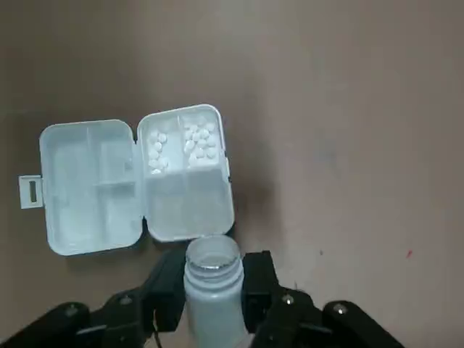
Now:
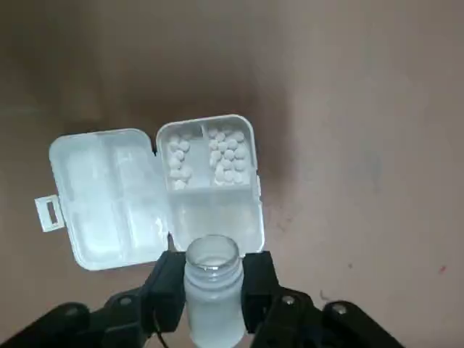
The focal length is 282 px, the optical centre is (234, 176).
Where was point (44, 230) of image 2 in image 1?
[22, 207]
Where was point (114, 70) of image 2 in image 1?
[106, 78]
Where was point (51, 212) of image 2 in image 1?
[32, 190]
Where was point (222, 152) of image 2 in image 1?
[195, 142]
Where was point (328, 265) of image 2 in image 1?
[298, 255]
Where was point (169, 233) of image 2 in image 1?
[144, 218]
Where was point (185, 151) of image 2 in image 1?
[163, 143]
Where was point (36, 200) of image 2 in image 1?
[20, 177]
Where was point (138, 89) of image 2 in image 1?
[125, 93]
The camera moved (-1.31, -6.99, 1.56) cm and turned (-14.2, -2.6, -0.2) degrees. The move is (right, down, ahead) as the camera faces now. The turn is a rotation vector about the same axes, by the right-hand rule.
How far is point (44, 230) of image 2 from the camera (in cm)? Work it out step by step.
In image 1: (22, 207)
Lens distortion: small
Corrected for the turn = (22, 207) rotated by (14.2, 2.6, 0.2) degrees = (41, 136)
Disparity in y = 136 - 230 = -94 px
Pixels from centre = 136 - 176 = -40 px
Depth = (focal length × move down - pixels from centre × move ahead) / disparity = (282 × (-6.99) - (-40) × 1.56) / (-94) = (-1971.18 - (-62.4)) / (-94) = -1908.78 / (-94) = 20.3 cm
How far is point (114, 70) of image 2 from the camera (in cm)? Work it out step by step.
In image 1: (106, 78)
Lens distortion: small
Corrected for the turn = (106, 78) rotated by (14.2, 2.6, 0.2) degrees = (106, -7)
Disparity in y = -7 - 70 = -77 px
Pixels from centre = -7 - 176 = -183 px
Depth = (focal length × move down - pixels from centre × move ahead) / disparity = (282 × (-6.99) - (-183) × 1.56) / (-77) = (-1971.18 - (-285.48)) / (-77) = -1685.7 / (-77) = 21.9 cm
